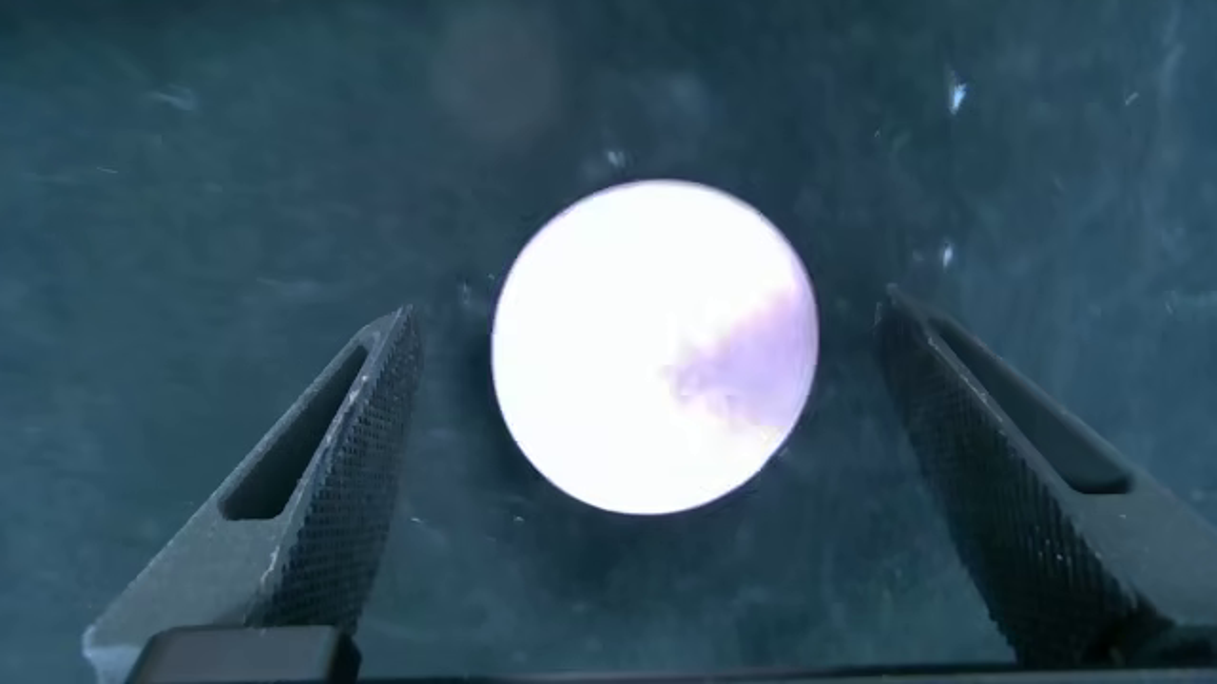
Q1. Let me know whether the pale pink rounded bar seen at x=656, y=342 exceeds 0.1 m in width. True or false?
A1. False.

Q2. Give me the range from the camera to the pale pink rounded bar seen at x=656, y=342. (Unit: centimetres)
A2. Roughly 11.5 cm.

